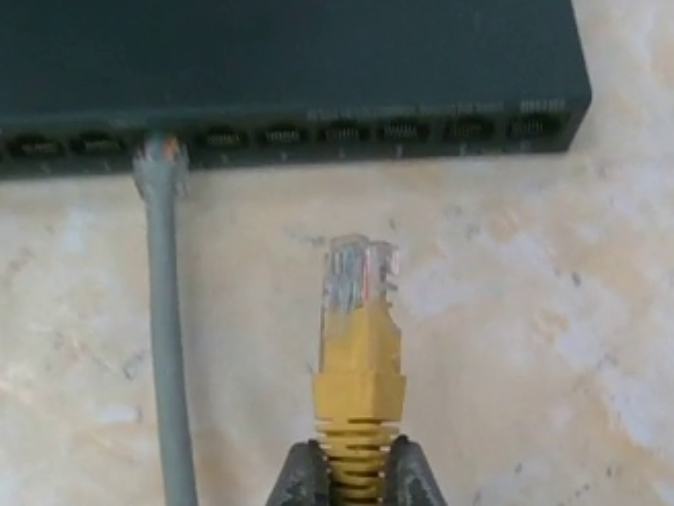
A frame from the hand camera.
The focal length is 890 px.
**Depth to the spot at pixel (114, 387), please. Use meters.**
0.203 meters

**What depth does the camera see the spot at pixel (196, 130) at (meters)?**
0.212 meters

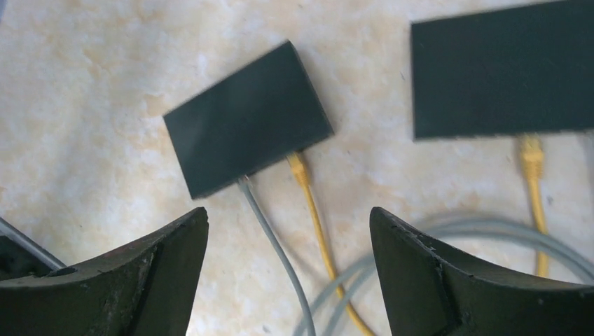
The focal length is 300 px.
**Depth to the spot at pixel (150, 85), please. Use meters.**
0.362 meters

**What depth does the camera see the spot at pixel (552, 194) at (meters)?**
0.240 meters

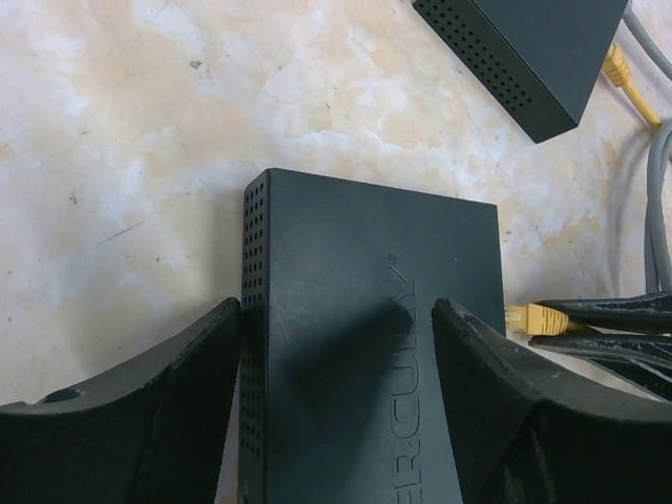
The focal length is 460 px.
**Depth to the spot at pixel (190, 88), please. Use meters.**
0.159 meters

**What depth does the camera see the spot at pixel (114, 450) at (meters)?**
0.064 meters

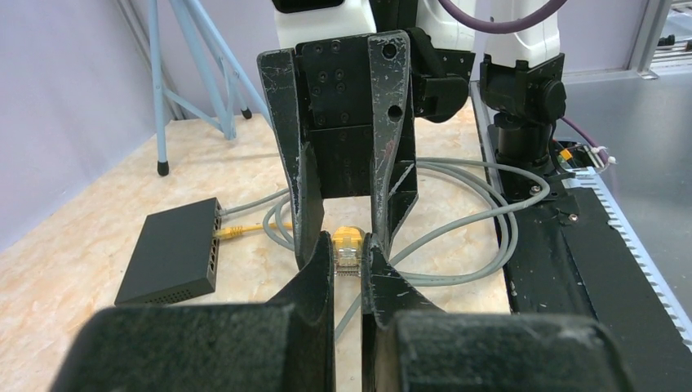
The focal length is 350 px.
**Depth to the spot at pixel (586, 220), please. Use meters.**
0.380 meters

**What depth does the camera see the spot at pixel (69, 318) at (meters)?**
0.396 meters

